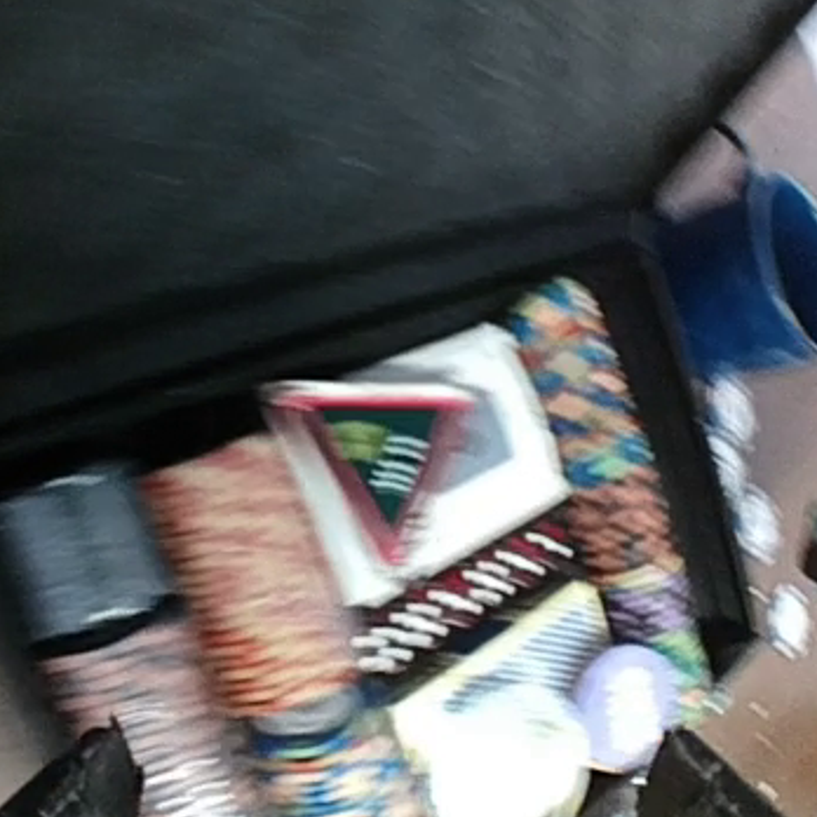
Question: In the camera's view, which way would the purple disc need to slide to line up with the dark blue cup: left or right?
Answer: right

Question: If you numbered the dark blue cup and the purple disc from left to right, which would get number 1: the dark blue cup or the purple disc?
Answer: the purple disc

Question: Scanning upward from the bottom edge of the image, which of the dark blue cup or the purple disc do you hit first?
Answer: the purple disc

